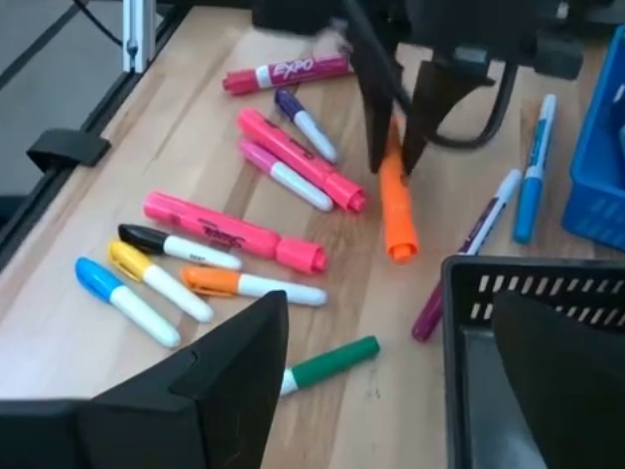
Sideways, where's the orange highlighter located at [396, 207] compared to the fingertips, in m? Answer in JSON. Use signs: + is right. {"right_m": 0.017}
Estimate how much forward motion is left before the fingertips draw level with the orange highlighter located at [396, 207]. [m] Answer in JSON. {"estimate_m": 0.153}
